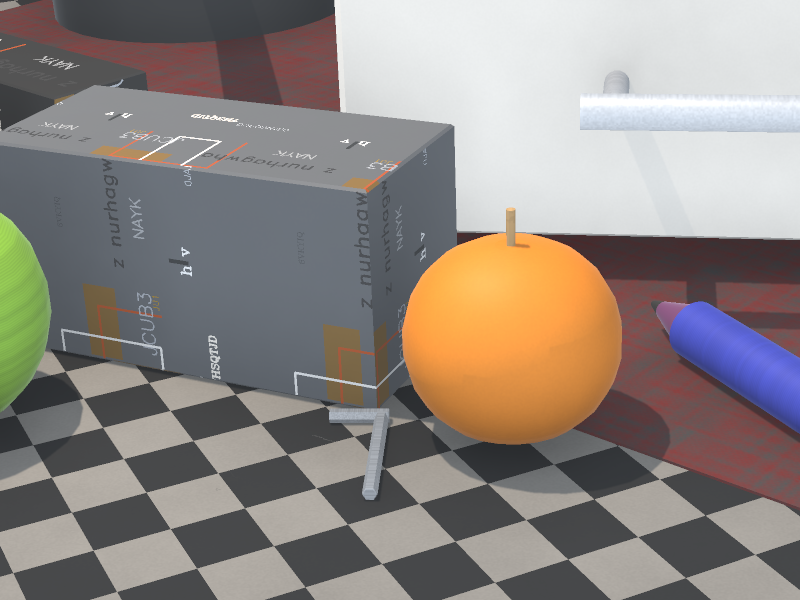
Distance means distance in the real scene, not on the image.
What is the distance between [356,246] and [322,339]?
0.033m

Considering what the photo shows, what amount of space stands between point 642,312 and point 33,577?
0.217 m

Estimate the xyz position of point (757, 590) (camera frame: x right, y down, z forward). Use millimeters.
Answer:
(84, 68, 375)

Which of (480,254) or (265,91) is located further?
(265,91)

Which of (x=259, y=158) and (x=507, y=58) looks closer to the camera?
(x=259, y=158)

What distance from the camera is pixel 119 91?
52.3 cm

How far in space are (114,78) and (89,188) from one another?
183 mm

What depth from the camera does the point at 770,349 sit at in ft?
1.468

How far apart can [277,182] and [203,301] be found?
0.162ft

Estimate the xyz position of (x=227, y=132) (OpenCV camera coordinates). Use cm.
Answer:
(-5.2, -5.0, 48.0)

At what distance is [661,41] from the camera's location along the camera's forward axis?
0.501 m

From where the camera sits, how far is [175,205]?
1.511 feet

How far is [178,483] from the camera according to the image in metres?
0.429

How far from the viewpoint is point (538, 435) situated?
16.65 inches

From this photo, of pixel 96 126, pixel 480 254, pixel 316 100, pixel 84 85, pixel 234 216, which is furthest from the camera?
pixel 316 100

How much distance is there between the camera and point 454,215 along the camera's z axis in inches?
19.32

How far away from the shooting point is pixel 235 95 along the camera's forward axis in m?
0.744
